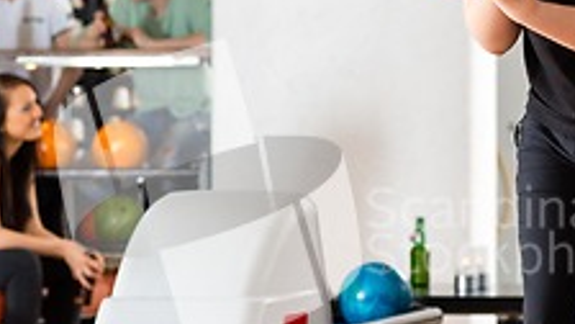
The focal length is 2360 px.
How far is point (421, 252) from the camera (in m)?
7.633
